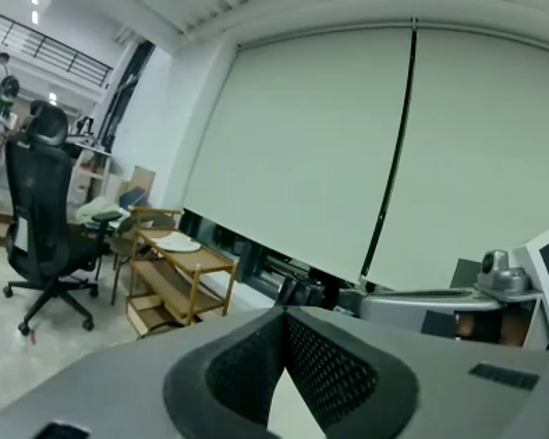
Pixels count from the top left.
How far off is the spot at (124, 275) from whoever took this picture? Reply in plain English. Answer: From where the picture was taken, the spot at (124, 275) is about 1.687 m away.
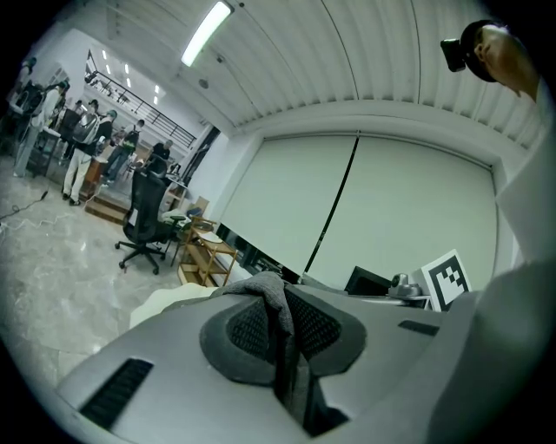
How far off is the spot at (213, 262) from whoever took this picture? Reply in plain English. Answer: From where the picture was taken, the spot at (213, 262) is about 1.286 m away.
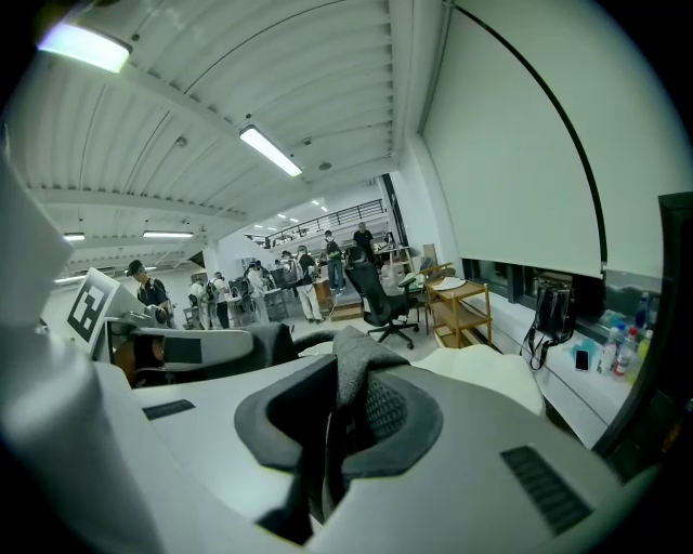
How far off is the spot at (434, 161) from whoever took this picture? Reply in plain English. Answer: From where the picture was taken, the spot at (434, 161) is about 1.708 m away.
